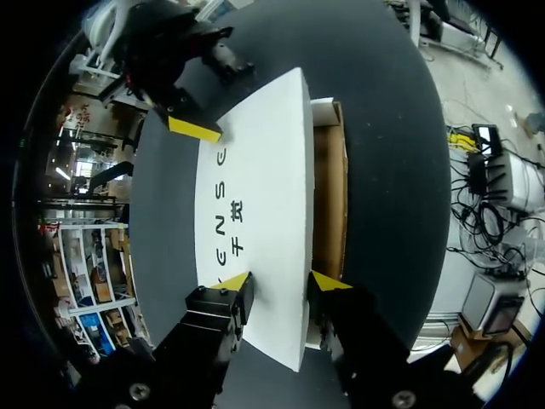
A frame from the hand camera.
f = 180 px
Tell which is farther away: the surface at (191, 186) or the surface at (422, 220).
The surface at (191, 186)
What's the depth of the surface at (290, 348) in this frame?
10.1 cm
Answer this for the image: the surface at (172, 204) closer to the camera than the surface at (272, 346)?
No
